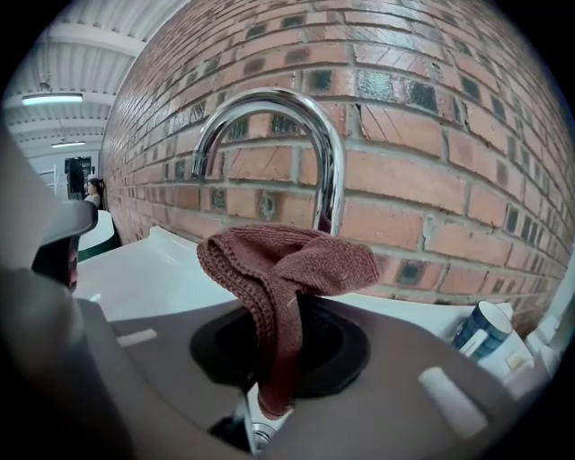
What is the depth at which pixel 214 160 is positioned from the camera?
0.121 m

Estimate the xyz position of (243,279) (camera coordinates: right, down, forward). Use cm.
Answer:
(-2.8, 3.4, 8.2)

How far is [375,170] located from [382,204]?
43mm

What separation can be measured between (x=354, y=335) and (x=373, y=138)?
0.192 m

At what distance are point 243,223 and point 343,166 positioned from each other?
0.597ft

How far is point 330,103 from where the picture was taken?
0.134 meters

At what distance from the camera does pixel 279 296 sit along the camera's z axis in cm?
8.2

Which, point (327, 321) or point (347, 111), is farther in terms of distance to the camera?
point (347, 111)

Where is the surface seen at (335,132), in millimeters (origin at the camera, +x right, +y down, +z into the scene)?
(34, -67, 81)

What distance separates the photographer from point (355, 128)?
0.134 meters

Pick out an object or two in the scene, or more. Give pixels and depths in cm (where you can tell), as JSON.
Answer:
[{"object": "dark red knitted cloth", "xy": [283, 269]}, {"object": "curved chrome faucet", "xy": [331, 154], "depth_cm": 8.6}, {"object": "dark mug", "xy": [481, 328]}]

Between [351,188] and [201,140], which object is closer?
[201,140]

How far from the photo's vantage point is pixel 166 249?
0.292 metres

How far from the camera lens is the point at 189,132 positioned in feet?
0.715

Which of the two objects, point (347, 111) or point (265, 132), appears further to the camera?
point (265, 132)

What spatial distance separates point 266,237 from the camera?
0.096 metres

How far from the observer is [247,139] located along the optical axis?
18.3 cm

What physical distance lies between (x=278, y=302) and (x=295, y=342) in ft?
0.109
